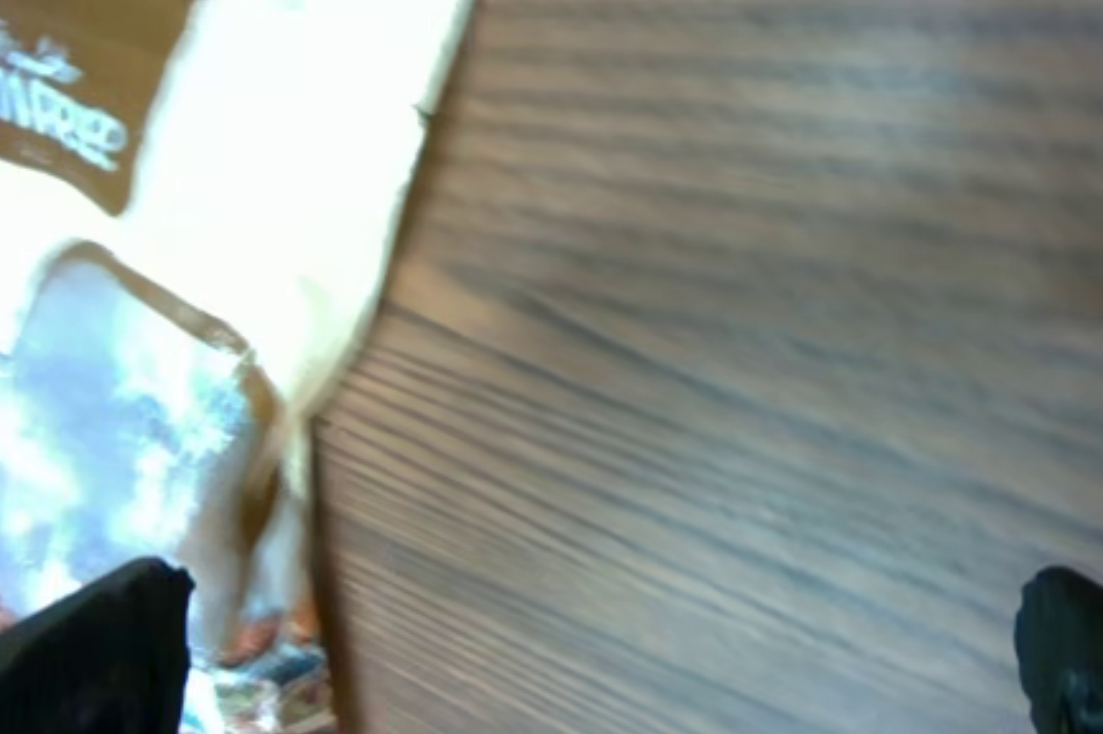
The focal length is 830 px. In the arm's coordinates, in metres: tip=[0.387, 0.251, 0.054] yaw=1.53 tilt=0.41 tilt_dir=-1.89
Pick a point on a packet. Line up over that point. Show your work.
Packet: at (159, 49)
Where the gripper would land: (753, 402)
Error right in the image ≈ -0.103 m
Error up in the image ≈ 0.059 m
Image right, in the arm's axes = (cos(yaw), sin(yaw)) = (cos(1.53), sin(1.53)) = (0.041, 0.999)
Image up, in the arm's axes = (-sin(yaw), cos(yaw)) = (-0.999, 0.041)
Move = error right · image right + error up · image up = -0.103 · (0.041, 0.999) + 0.059 · (-0.999, 0.041) = (-0.063, -0.100) m
Goal = tip + move = (0.387, 0.251) + (-0.063, -0.100) = (0.324, 0.151) m
Length of the move = √((-0.063)² + (-0.100)²) = 0.118 m
Lined up to begin with (within 0.02 m)? 0.118 ≥ 0.02, so no
